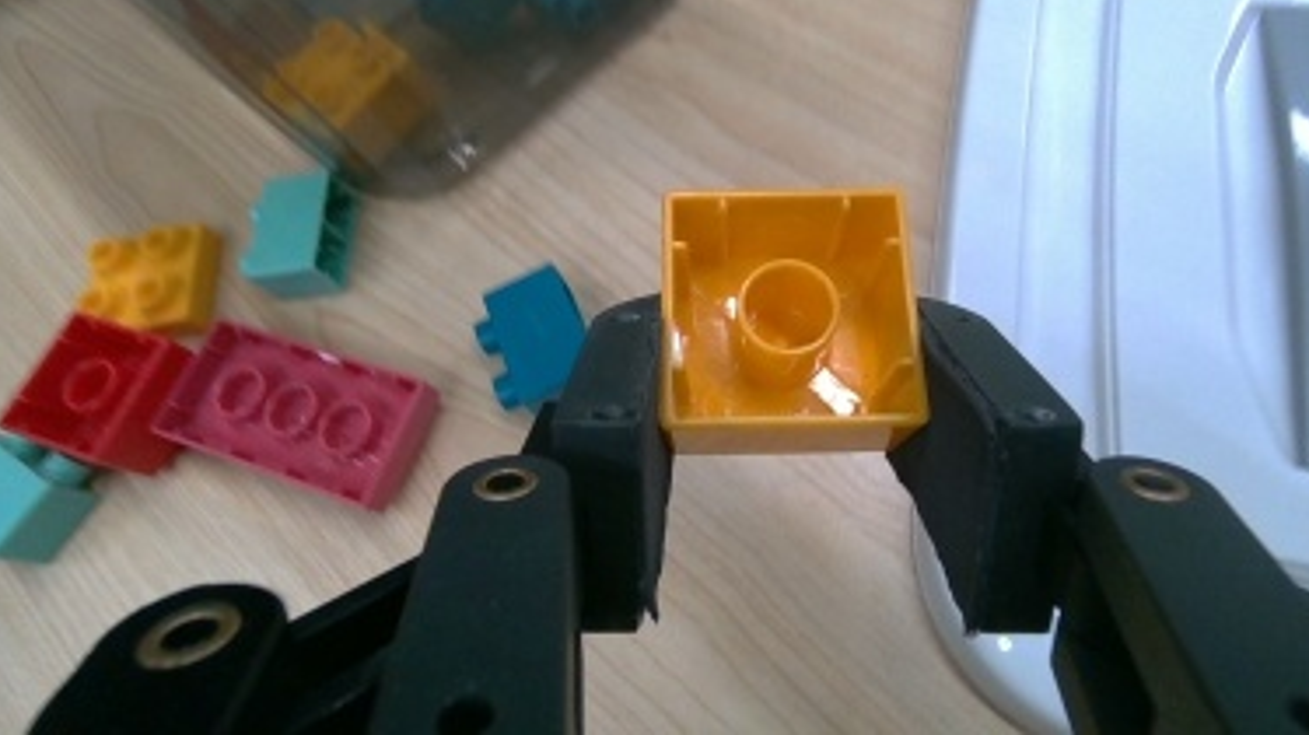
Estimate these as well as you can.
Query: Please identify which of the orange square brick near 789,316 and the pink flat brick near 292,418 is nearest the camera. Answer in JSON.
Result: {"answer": "orange square brick"}
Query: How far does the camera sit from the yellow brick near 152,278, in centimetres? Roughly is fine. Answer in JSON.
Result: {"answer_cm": 20}
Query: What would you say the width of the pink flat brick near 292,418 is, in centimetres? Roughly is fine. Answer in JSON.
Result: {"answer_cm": 3}
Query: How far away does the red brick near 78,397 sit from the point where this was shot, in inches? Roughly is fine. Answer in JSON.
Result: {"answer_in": 7}
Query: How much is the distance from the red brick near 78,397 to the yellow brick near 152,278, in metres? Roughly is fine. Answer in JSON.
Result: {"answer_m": 0.04}
